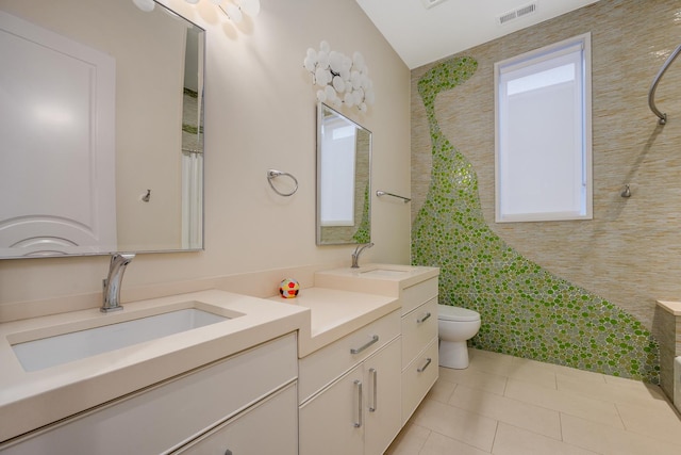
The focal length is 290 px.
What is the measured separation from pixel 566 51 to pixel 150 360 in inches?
123

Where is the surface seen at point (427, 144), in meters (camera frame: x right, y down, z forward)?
(0.83, -0.80, 2.82)

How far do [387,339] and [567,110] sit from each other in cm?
229

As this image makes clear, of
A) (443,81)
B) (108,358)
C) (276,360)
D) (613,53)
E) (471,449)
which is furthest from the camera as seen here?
(443,81)

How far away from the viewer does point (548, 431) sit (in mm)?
1559

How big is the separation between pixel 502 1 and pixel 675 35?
1093 millimetres

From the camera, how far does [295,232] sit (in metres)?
1.59

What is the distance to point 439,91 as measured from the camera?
275 centimetres

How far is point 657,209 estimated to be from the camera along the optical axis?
192 cm

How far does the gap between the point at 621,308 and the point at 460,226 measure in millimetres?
1206

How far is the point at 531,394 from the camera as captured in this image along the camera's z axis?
6.19 feet

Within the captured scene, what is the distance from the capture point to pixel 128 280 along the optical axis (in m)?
0.95

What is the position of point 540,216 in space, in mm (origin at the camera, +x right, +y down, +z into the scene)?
(1576, -84, 2316)

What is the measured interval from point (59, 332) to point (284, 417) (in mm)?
607

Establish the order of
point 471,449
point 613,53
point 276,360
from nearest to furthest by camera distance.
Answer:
point 276,360 → point 471,449 → point 613,53

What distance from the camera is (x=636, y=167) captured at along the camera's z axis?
77.8 inches

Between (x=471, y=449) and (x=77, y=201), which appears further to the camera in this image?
(x=471, y=449)

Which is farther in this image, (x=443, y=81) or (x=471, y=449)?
(x=443, y=81)

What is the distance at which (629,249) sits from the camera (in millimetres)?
2004

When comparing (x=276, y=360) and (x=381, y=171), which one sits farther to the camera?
(x=381, y=171)

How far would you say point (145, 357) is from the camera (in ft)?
1.73

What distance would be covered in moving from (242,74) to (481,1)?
189cm

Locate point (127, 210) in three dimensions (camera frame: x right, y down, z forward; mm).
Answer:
(-693, -55, 953)
